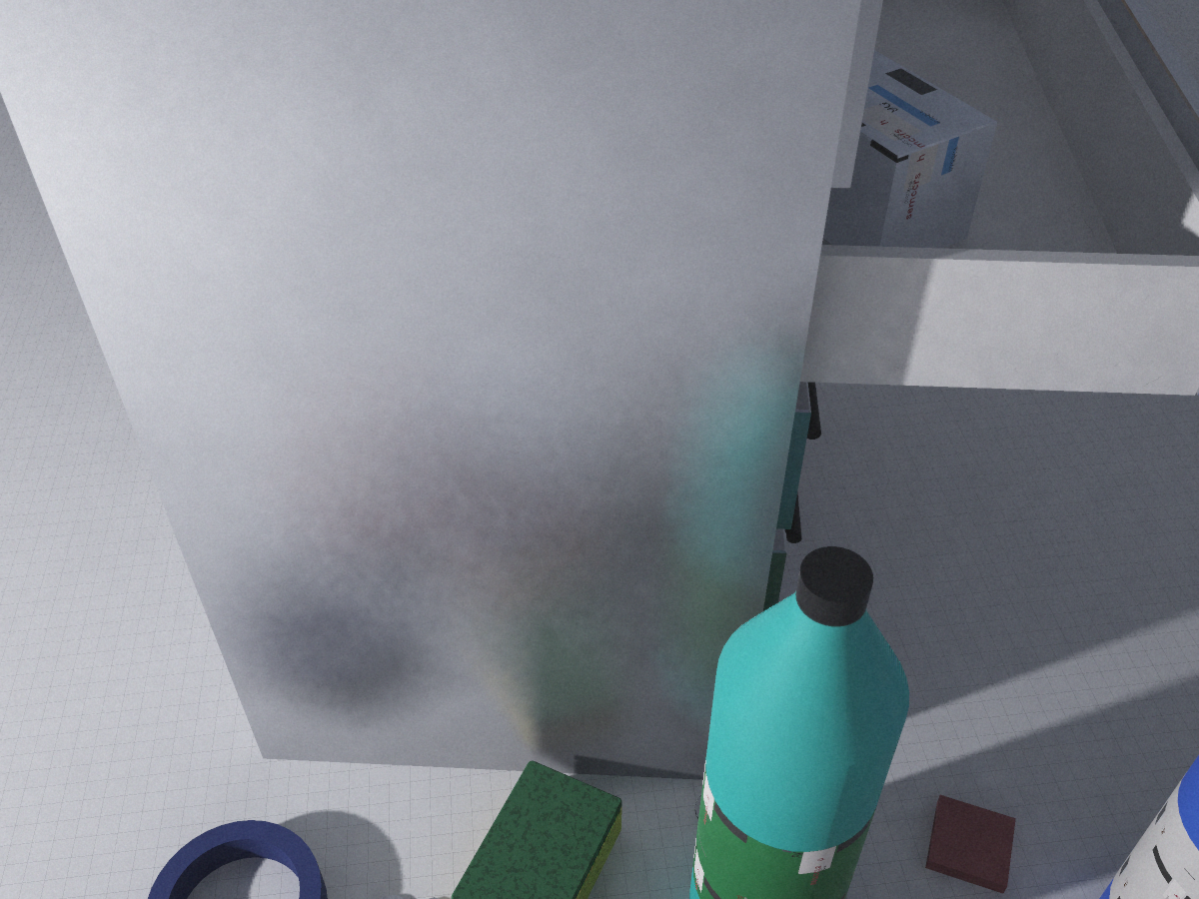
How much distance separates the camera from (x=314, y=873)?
0.683m

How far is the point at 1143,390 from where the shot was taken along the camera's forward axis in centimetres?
53.2

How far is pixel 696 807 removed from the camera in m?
0.737

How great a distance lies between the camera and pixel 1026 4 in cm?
77.4

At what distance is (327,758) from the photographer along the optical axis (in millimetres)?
759

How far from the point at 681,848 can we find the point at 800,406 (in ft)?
1.049

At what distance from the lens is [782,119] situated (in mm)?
421

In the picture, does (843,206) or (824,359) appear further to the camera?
(843,206)

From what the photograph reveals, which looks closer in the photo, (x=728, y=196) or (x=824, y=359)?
(x=728, y=196)

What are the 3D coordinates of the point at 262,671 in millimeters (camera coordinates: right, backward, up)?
(-202, -692, -133)

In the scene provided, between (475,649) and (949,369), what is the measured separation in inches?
12.14

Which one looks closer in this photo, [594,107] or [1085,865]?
[594,107]

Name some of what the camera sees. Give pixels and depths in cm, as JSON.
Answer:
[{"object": "bottle", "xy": [798, 740], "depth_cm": 49.8}]

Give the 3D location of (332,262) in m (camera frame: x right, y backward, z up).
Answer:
(-0.110, -0.477, 0.077)

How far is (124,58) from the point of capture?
1.371ft

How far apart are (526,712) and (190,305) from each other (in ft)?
1.096

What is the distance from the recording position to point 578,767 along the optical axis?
75.0cm

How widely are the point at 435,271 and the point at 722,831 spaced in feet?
1.025
